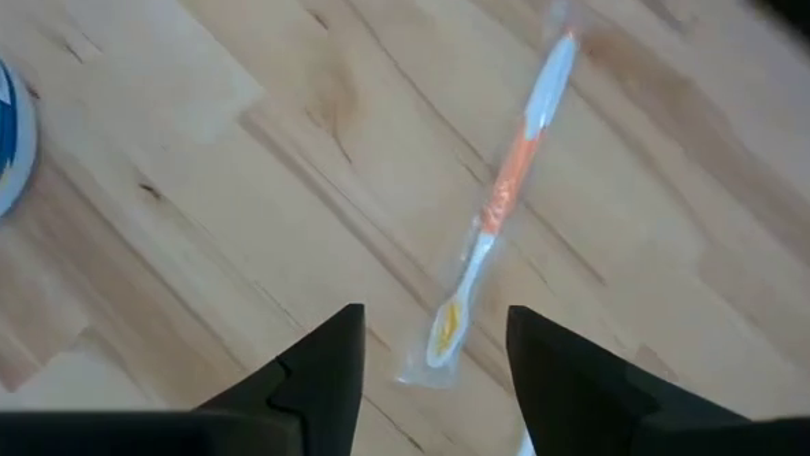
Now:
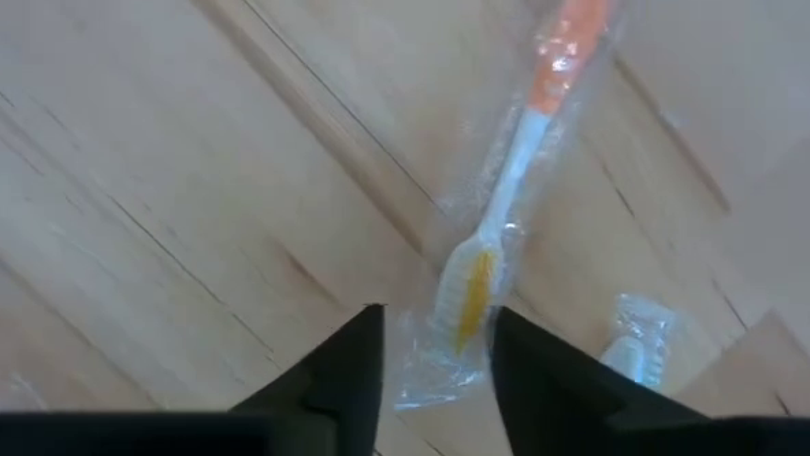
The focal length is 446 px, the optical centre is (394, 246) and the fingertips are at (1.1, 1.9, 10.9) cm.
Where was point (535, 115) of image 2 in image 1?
[486, 233]
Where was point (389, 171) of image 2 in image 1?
[403, 262]
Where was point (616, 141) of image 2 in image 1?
[532, 246]
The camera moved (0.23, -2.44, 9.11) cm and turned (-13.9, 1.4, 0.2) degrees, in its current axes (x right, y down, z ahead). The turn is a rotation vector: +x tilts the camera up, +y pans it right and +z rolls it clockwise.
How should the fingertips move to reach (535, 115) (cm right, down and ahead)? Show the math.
Same point in image 1: (486, 233)
Lens distortion: small
Corrected for the turn = (486, 233) rotated by (13.9, -1.4, -0.2) degrees = (478, 122)
Parallax in x = 478 − 535 = -57 px
Pixels from centre = 478 − 394 = 84 px
Depth = (focal length × move right − pixels from centre × move ahead) ÷ parallax = (446 × 0.23 − 84 × 9.11) ÷ (-57) = (102.58 − 765.24) ÷ (-57) = -662.66 ÷ (-57) = 11.6 cm
Right of the camera = (x − centre x) × depth ÷ focal length = (535 − 394) × 11.6 ÷ 446 = 3.7 cm
Down from the camera = (y − centre y) × depth ÷ focal length = (115 − 246) × 11.6 ÷ 446 = -3.4 cm
Offset = (right, down, depth) − fingertips = (3.7, -3.4, 11.6) − (1.1, 1.9, 10.9) = (2.6, -5.3, 0.7) cm
Between the fingers? no
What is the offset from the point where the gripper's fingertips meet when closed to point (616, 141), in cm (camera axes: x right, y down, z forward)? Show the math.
Same point in image 1: (532, 246)
Lens distortion: small
Corrected for the turn = (532, 246) rotated by (13.9, -1.4, -0.2) degrees = (524, 136)
Parallax in x = 524 − 616 = -92 px
Pixels from centre = 524 − 394 = 130 px
Depth = (focal length × move right − pixels from centre × move ahead) ÷ parallax = (446 × 0.23 − 130 × 9.11) ÷ (-92) = (102.58 − 1184.3) ÷ (-92) = -1081.72 ÷ (-92) = 11.8 cm
Right of the camera = (x − centre x) × depth ÷ focal length = (616 − 394) × 11.8 ÷ 446 = 5.9 cm
Down from the camera = (y − centre y) × depth ÷ focal length = (141 − 246) × 11.8 ÷ 446 = -2.8 cm
Offset = (right, down, depth) − fingertips = (5.9, -2.8, 11.8) − (1.1, 1.9, 10.9) = (4.8, -4.7, 0.9) cm
Between the fingers? no
